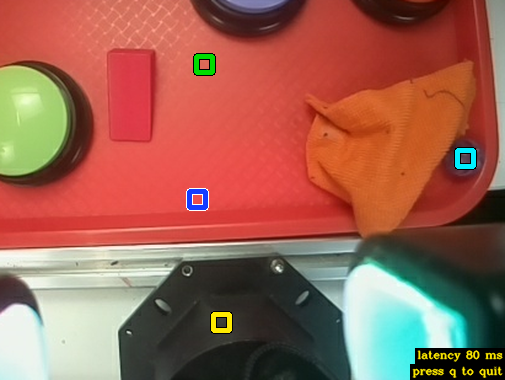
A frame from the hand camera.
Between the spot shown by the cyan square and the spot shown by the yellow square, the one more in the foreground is the spot shown by the yellow square.
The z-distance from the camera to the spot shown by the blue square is 29 cm.
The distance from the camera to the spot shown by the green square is 29 cm.
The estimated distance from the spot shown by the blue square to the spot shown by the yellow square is 9 cm.
